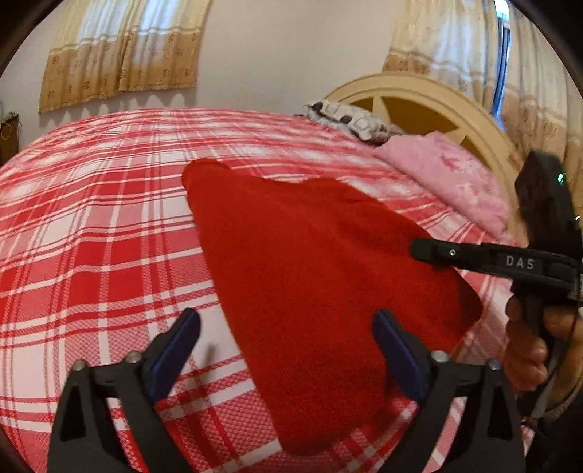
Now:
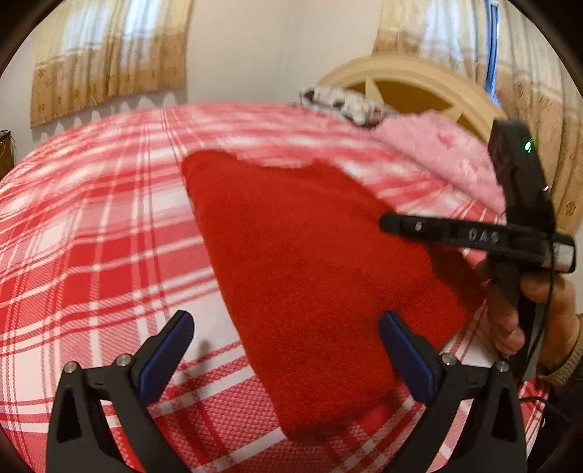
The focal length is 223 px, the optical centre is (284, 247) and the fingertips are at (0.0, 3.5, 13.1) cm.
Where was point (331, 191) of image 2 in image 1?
[336, 209]
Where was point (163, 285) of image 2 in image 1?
[175, 292]
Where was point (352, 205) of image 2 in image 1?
[358, 225]
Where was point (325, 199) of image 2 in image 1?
[333, 218]
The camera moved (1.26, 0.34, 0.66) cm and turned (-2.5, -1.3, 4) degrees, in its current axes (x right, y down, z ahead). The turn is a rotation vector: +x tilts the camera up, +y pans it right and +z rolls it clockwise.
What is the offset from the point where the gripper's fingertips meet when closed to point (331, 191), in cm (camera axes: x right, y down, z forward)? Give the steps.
Same point in image 1: (336, 209)
Lens distortion: small
Without the rotation = (336, 209) rotated by (2.5, 1.3, -4) degrees = (339, 195)
Disparity in x = 339 - 331 = 8 px, too small to triangulate
Depth ≈ 23.7 cm
Right of the camera ≈ 5.2 cm
Down from the camera ≈ -6.2 cm
From the fingertips = (right, down, depth) - fingertips = (5.2, -6.2, 23.7) - (0.0, 3.5, 13.1) = (5.2, -9.7, 10.6) cm
Between the fingers? no
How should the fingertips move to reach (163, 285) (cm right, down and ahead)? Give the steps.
Same point in image 1: (175, 292)
Lens distortion: too large to triangulate
Depth ≈ 13.7 cm
Right of the camera ≈ -8.3 cm
Down from the camera ≈ 2.6 cm
From the fingertips = (right, down, depth) - fingertips = (-8.3, 2.6, 13.7) - (0.0, 3.5, 13.1) = (-8.3, -0.9, 0.6) cm
Between the fingers? no
